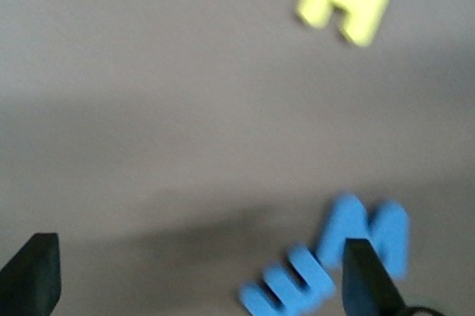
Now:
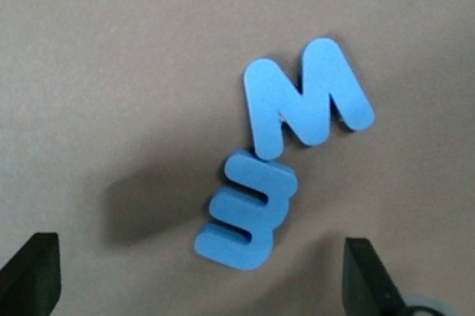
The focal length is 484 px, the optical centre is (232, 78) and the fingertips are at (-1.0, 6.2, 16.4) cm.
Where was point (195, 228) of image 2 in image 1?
[243, 279]
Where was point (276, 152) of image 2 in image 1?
[330, 260]
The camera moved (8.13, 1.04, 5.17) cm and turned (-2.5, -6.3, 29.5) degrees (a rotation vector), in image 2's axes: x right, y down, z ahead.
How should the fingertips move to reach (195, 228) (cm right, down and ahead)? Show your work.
Match in image 1: (243, 279)
Lens distortion: small
With the camera's turn undone = (243, 279) rotated by (2.5, 6.3, -29.5) degrees = (387, 214)
Disparity in x = 387 - 195 = 192 px
Pixels from centre = 387 - 232 = 155 px
Depth = (focal length * move right - pixels from centre * move ahead) / disparity = (484 * 8.13 - 155 * 5.17) / 192 = (3934.92 - 801.35) / 192 = 3133.57 / 192 = 16.3 cm
Right of the camera = (x - centre x) * depth / focal length = (195 - 232) * 16.3 / 484 = -1.2 cm
Down from the camera = (y - centre y) * depth / focal length = (228 - 78) * 16.3 / 484 = 5.1 cm
From the fingertips = (right, down, depth) - fingertips = (-1.2, 5.1, 16.3) - (-1.0, 6.2, 16.4) = (-0.2, -1.1, -0.1) cm
Between the fingers? maybe
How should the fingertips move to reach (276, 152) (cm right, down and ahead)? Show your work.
Match in image 1: (330, 260)
Lens distortion: small
With the camera's turn undone = (330, 260) rotated by (2.5, 6.3, -29.5) degrees = (458, 157)
Disparity in x = 458 - 276 = 182 px
Pixels from centre = 458 - 232 = 226 px
Depth = (focal length * move right - pixels from centre * move ahead) / disparity = (484 * 8.13 - 226 * 5.17) / 182 = (3934.92 - 1168.42) / 182 = 2766.5 / 182 = 15.2 cm
Right of the camera = (x - centre x) * depth / focal length = (276 - 232) * 15.2 / 484 = 1.4 cm
Down from the camera = (y - centre y) * depth / focal length = (152 - 78) * 15.2 / 484 = 2.3 cm
From the fingertips = (right, down, depth) - fingertips = (1.4, 2.3, 15.2) - (-1.0, 6.2, 16.4) = (2.4, -3.9, -1.2) cm
Between the fingers? no
